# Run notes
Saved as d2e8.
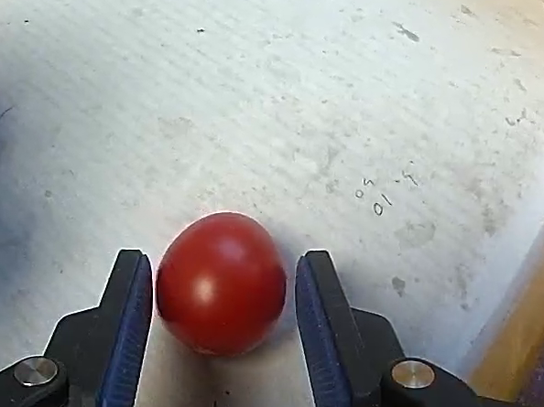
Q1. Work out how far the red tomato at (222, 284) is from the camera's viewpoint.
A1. 10.7 cm

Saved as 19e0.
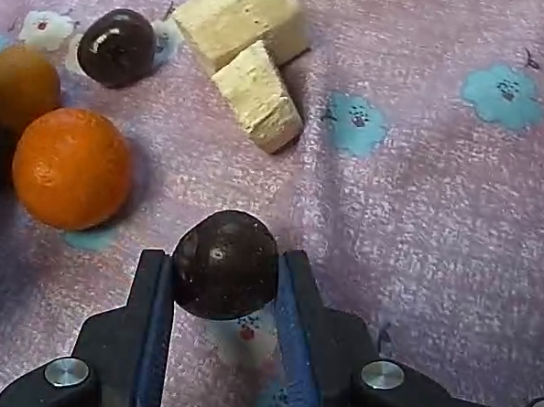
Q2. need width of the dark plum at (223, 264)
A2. 2.2 cm

